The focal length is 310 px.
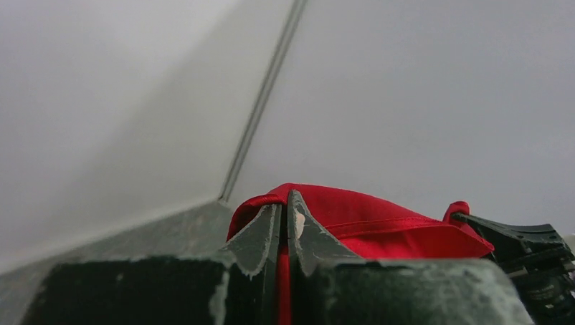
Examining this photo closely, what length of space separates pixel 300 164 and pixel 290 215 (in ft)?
2.689

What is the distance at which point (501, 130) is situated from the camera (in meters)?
0.670

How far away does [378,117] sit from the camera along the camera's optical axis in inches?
31.49

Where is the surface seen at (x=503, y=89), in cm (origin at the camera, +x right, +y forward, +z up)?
(46.7, 66.0, 15.7)

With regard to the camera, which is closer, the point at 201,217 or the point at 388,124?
the point at 388,124

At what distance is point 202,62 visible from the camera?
72.5cm

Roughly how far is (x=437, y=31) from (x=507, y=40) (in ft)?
0.467

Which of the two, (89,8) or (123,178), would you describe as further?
(123,178)

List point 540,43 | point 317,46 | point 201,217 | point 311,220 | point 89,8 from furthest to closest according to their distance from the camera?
1. point 201,217
2. point 317,46
3. point 540,43
4. point 89,8
5. point 311,220

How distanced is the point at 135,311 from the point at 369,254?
157 millimetres

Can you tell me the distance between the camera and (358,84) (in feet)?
2.683

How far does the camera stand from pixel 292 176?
949 mm

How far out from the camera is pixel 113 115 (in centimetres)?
61.4

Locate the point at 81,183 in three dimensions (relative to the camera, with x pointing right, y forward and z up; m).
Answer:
(-0.422, 0.631, -0.043)

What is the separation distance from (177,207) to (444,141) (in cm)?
74.0

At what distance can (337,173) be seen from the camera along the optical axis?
873 millimetres

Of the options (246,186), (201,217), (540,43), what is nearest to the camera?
(540,43)

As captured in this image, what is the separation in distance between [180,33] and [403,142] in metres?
0.573

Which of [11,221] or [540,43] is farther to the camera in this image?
[540,43]

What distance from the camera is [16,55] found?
1.465 ft

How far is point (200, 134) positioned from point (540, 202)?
0.813 m

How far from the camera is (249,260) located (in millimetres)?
72

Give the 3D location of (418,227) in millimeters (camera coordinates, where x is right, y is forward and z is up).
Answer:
(79, 187, -39)
